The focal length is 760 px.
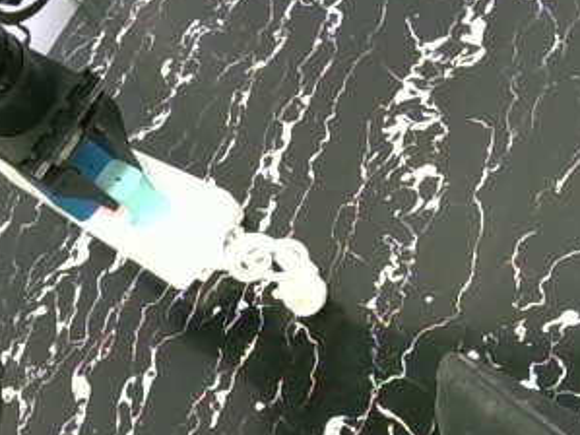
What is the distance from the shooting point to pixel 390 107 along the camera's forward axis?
0.594 meters

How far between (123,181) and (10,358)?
0.186 metres

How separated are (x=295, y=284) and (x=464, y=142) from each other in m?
0.155

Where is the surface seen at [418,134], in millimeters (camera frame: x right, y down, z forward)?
(91, -59, 565)

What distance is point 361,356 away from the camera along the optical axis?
0.472 m

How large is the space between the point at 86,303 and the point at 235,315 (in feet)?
0.488

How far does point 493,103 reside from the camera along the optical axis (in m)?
0.552

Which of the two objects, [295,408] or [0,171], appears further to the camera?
[0,171]

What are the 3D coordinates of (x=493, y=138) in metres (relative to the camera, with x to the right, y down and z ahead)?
(0.137, -0.052, 0.533)

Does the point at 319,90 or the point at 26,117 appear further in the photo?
the point at 319,90

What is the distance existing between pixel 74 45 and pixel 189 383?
516mm

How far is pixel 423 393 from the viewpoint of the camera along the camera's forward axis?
1.447ft

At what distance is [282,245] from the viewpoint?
52.4cm

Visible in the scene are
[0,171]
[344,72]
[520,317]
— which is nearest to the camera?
[520,317]

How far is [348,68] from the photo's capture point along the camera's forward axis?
0.643 m

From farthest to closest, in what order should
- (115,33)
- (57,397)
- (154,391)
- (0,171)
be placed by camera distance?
(115,33) > (0,171) > (57,397) > (154,391)

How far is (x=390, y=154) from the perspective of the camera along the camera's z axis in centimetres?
56.4

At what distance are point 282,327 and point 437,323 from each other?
0.106 m

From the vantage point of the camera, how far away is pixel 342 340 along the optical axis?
486mm

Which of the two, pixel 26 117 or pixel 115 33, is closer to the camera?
pixel 26 117

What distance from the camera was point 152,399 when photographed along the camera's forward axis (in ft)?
1.716

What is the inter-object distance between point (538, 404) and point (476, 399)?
0.52 inches

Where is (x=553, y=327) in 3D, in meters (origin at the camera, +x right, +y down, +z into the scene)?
(0.146, 0.062, 0.433)
